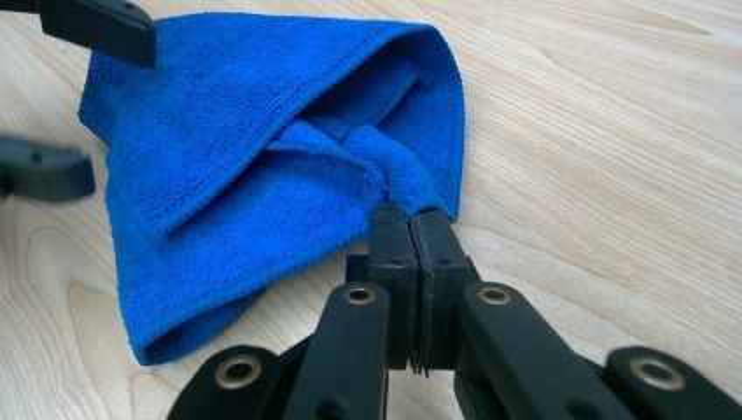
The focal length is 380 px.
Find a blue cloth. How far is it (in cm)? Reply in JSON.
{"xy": [287, 126], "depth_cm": 12.4}
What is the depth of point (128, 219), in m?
0.141
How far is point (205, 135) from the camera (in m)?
0.144
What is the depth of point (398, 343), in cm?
7.7
